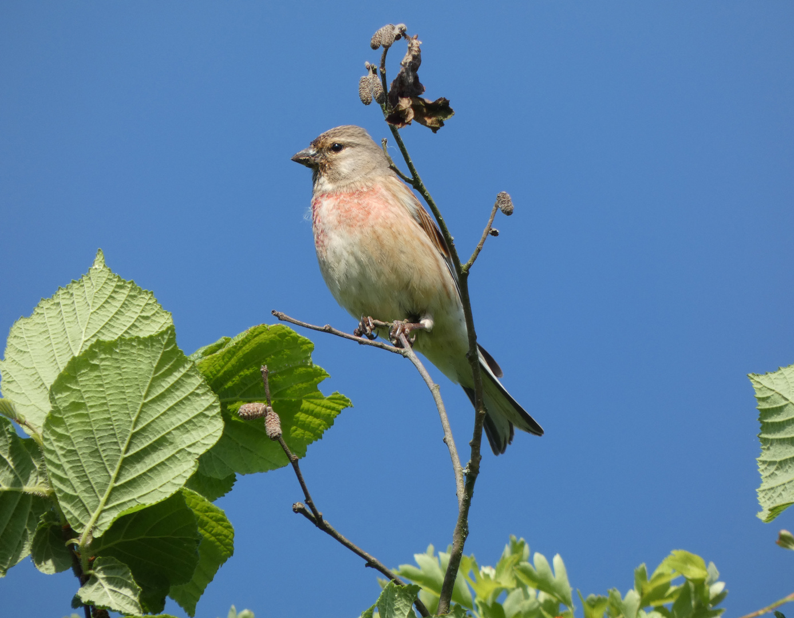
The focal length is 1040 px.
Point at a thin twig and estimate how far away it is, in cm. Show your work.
Position in the image: (475, 373)
Edges: (383, 52), (447, 611)
Span in the image = √((447 − 383)² + (611 − 52)²) = 563 px
Actual span ≈ 20.5 cm
Distance from the camera = focal length × actual span ÷ span in the image = 1040 × 20.5 ÷ 563 = 37.9 cm
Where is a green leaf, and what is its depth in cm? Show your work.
Position in the image: (126, 427)
Edges: (67, 519), (172, 326)
Span in the image = √((172 − 67)² + (519 − 326)²) = 220 px
Actual span ≈ 7.2 cm
Distance from the camera = focal length × actual span ÷ span in the image = 1040 × 7.2 ÷ 220 = 34.0 cm
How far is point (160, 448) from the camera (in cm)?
34.4
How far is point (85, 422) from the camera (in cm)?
34.2
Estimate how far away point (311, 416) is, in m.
0.385
